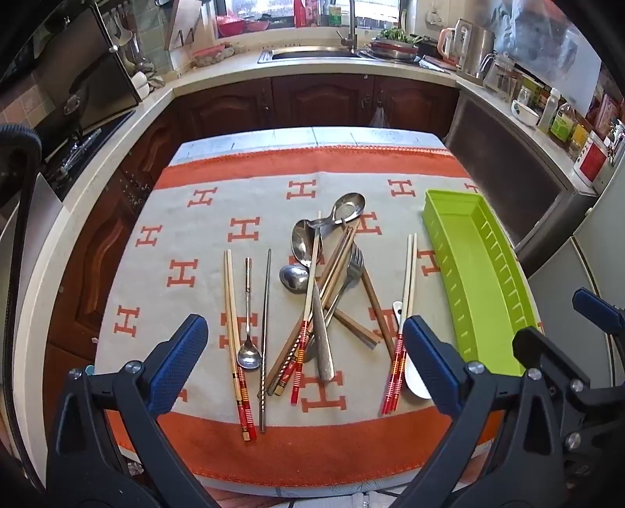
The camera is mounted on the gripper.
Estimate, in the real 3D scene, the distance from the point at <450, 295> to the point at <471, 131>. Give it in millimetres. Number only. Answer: 866
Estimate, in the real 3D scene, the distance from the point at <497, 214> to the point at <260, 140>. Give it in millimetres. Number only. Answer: 880
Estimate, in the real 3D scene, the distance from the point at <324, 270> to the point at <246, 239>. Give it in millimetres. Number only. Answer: 132
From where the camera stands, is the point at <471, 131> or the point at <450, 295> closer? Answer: point at <450, 295>
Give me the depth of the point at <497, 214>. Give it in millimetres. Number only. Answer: 709
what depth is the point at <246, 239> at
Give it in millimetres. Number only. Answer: 361
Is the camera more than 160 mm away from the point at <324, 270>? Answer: yes
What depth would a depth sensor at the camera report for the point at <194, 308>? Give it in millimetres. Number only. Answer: 293
